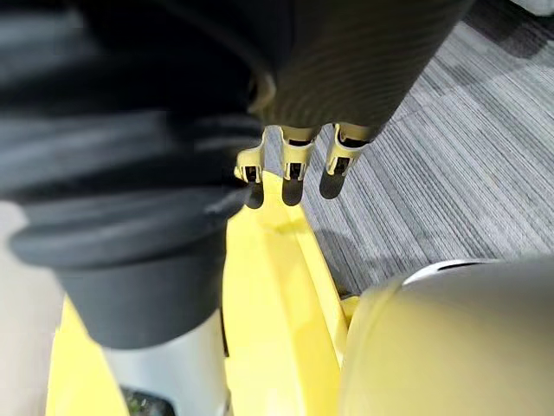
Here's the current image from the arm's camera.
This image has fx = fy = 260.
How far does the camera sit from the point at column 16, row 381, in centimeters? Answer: Around 28.1 centimeters.
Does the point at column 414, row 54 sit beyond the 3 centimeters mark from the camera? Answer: Yes.
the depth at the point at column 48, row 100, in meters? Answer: Around 0.037 meters.
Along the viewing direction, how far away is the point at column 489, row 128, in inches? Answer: Around 20.4 inches.
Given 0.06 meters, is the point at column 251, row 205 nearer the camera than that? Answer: No.
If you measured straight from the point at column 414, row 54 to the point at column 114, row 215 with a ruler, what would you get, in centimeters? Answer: Around 7.5 centimeters.
